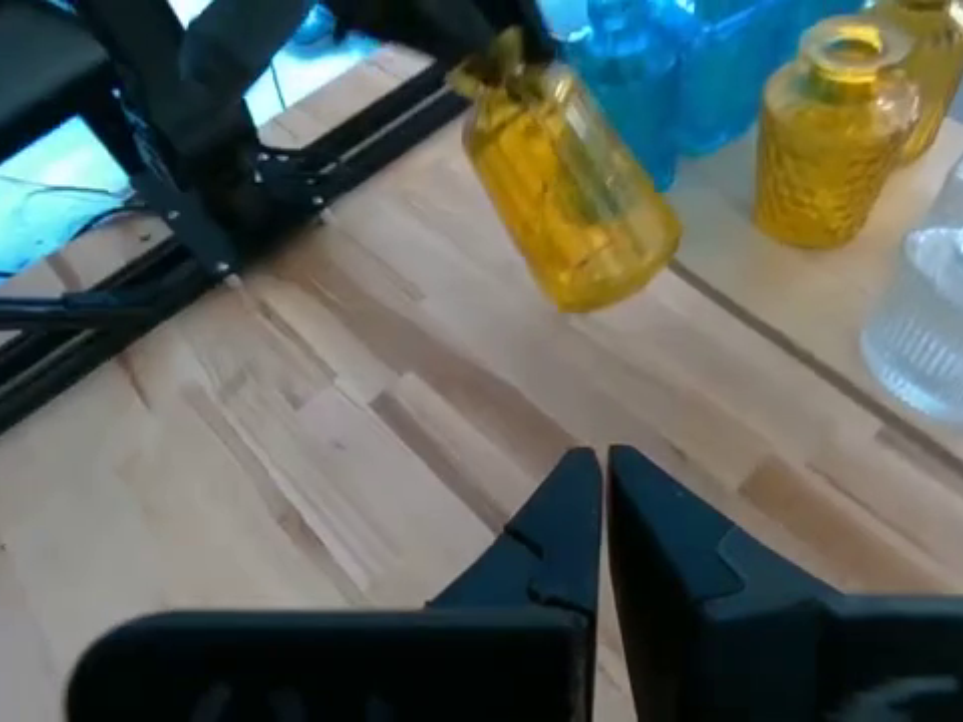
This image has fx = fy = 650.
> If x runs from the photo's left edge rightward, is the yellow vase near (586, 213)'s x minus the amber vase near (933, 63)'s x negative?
yes
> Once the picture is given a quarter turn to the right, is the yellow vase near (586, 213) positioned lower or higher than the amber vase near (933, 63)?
higher
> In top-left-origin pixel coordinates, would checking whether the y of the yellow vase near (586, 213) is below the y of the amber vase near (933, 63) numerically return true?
no
